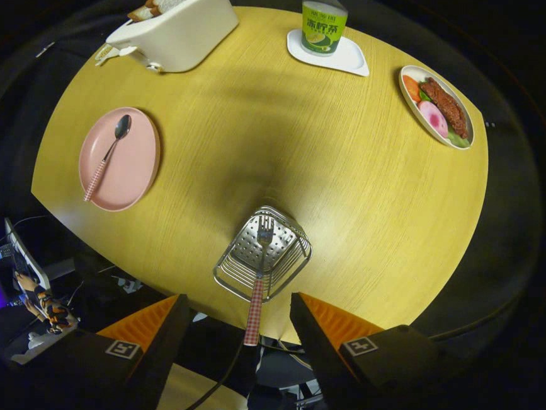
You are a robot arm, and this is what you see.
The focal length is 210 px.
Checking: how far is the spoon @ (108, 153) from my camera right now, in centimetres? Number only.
27.1

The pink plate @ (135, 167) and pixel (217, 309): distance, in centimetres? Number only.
31.9

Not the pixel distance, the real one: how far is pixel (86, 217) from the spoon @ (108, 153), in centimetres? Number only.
17.8

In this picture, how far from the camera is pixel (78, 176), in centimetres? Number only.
29.6

